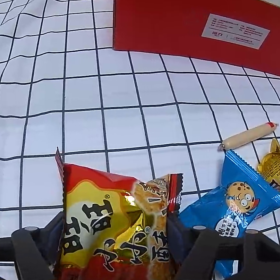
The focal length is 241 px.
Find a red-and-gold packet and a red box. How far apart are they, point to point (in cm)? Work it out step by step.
Red-and-gold packet: pixel (114, 218), depth ~ 12.4 cm
Red box: pixel (207, 22), depth ~ 21.8 cm
Offset in the image plane ~ 20.7 cm
Depth offset = 21.8 - 12.4 = 9.4 cm
Total distance = sqrt(offset in the image plane**2 + depth offset**2) = sqrt(20.7**2 + 9.4**2) = 22.7 cm
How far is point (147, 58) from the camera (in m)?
0.270
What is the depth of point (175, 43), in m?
0.255
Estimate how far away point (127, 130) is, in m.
0.226
